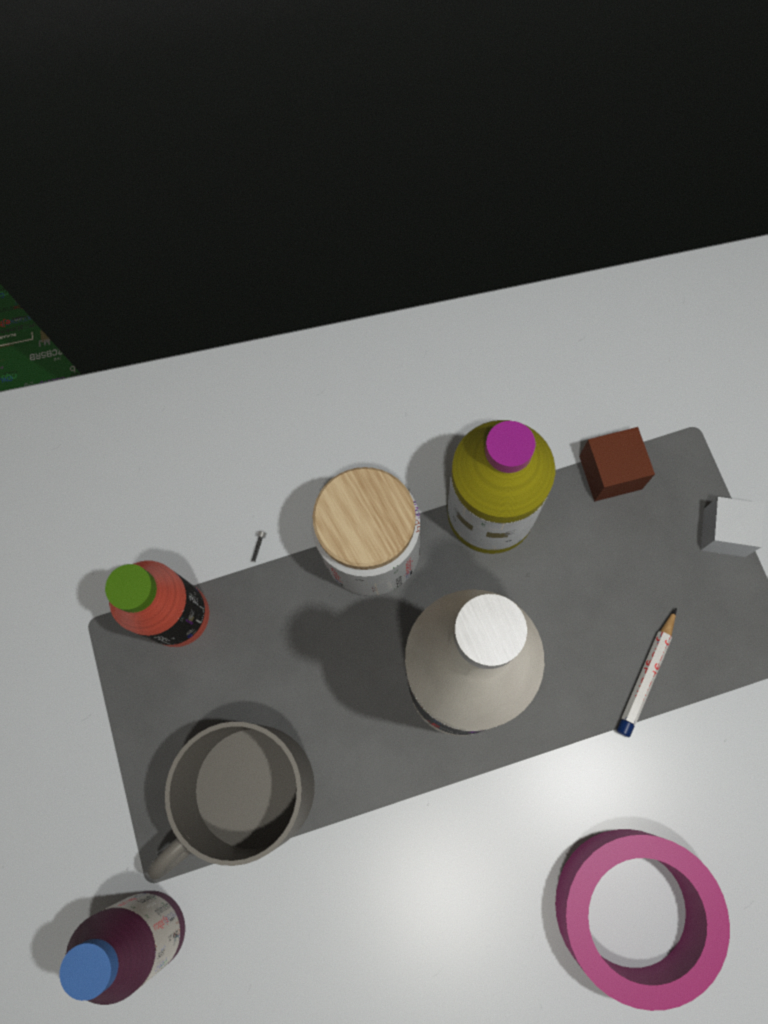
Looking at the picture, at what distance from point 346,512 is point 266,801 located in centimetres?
22.4

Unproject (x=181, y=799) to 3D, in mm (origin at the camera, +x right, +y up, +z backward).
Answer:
(-139, -197, -599)

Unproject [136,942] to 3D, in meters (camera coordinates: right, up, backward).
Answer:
(-0.151, -0.263, -0.534)

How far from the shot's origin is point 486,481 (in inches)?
22.17

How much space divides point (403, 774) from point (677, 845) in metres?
0.193

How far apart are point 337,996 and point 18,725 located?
306 millimetres

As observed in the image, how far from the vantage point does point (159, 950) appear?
55.9 cm

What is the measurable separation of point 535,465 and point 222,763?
317 mm

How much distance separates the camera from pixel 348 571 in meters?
0.599

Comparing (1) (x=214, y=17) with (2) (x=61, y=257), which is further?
(2) (x=61, y=257)

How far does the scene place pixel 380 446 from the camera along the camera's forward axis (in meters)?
0.712

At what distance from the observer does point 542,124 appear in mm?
879

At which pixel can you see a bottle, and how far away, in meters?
(498,485), 0.561 meters

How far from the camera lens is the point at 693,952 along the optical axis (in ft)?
1.881

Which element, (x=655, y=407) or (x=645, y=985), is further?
(x=655, y=407)

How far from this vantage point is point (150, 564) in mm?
598

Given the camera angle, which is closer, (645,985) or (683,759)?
(645,985)

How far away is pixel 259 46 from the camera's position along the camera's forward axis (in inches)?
28.14
